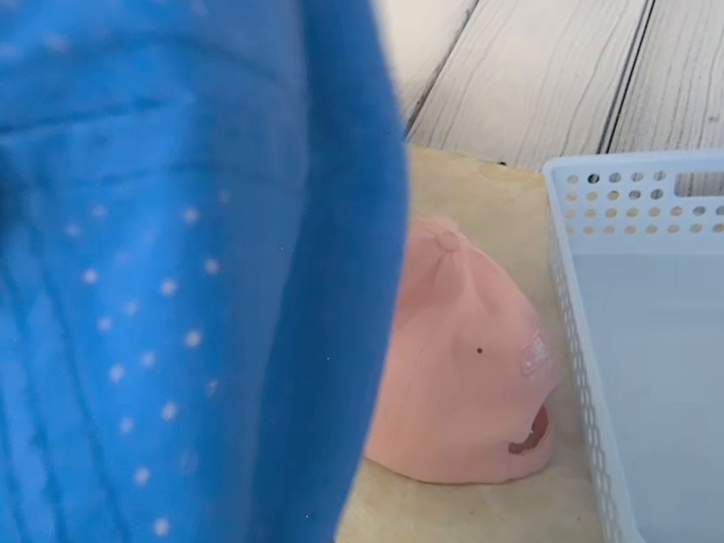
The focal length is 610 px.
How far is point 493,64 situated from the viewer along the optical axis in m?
0.67

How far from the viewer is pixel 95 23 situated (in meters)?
0.05

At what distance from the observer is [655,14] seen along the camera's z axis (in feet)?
1.87

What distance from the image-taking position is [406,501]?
1.311 feet

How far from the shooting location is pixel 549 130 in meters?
0.66

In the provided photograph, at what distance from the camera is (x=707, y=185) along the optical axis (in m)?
0.53

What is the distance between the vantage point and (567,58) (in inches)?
24.68

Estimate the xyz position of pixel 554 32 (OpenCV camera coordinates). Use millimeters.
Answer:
(170, -211, 624)

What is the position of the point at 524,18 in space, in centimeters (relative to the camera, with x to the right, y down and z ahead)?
(14.8, -23.0, 63.5)

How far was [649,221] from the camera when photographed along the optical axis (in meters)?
0.54

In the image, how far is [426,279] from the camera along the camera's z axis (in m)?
0.41

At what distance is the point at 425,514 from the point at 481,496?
36 millimetres

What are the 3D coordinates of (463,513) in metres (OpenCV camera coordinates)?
(0.053, 0.131, 0.393)

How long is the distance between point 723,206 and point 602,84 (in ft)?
0.50
